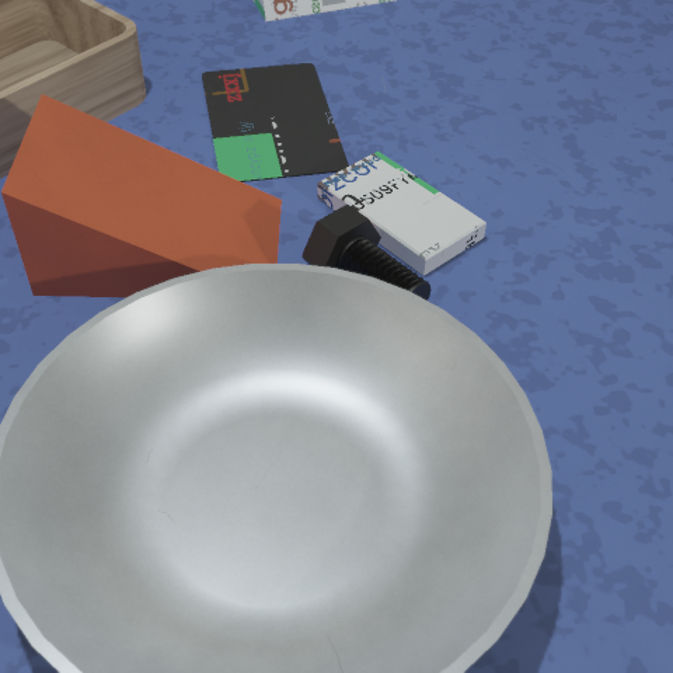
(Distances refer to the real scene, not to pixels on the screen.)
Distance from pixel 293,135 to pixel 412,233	87 millimeters
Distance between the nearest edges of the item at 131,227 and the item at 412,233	14 millimeters
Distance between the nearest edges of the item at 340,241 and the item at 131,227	14 millimeters
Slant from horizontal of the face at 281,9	68°
